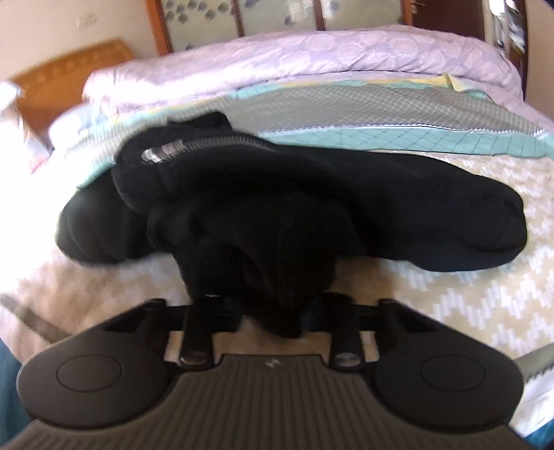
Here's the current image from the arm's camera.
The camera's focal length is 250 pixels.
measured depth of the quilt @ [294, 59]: 74.3 centimeters
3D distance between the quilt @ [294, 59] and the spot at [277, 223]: 83.1 centimeters
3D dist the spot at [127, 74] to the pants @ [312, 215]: 118.4 centimeters
